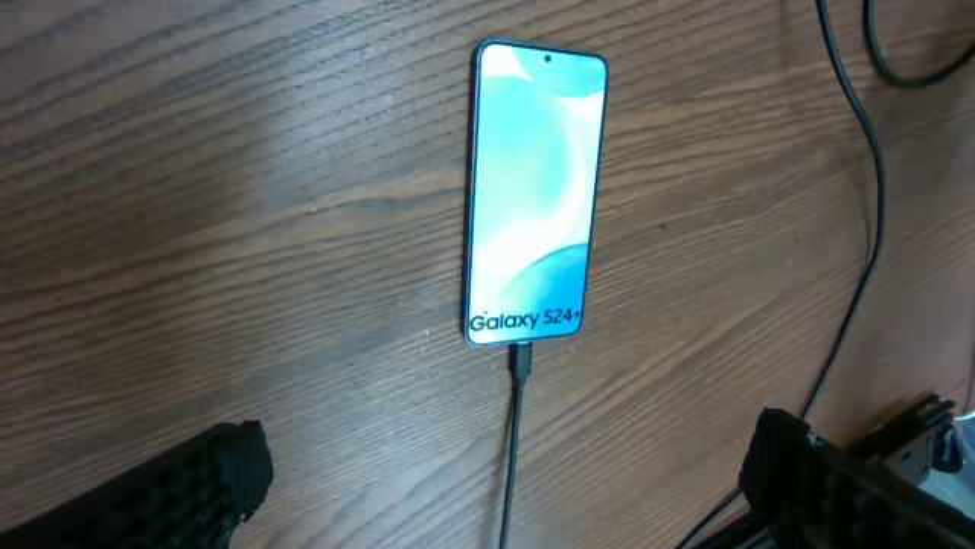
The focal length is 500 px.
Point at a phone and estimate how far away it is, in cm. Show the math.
Location: (540, 84)
Edges: (527, 340), (542, 46)
Span in pixels = √((542 - 527)² + (340 - 46)²) = 294 px
Physical span ≈ 15.7 cm
Depth = focal length × physical span / span in pixels = 500 × 15.7 / 294 = 26.7 cm
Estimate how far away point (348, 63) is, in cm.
22.0
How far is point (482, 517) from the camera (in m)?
0.322
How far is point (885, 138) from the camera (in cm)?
38.2
